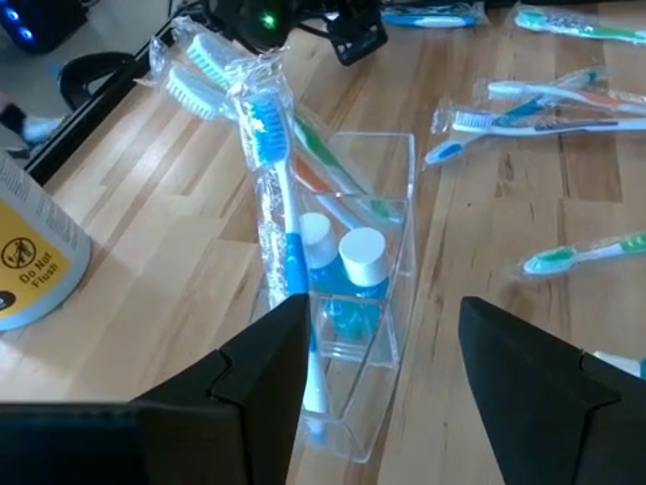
Relative to the camera, is point (432, 464) nearer than point (35, 80)? Return a boolean. True
From this vantage point, how far off is point (111, 286)? Round it. Say it as you would aloud. Thirty-six centimetres
I'd like the distance from the camera to point (615, 55). Round it. Say it as you would aloud. Forty centimetres
From the camera's point of view, is point (229, 379) more than 10 centimetres away? Return a boolean. False
Now find how far point (615, 55) is from point (432, 464). Round it. Say it as you would aloud. Forty-one centimetres
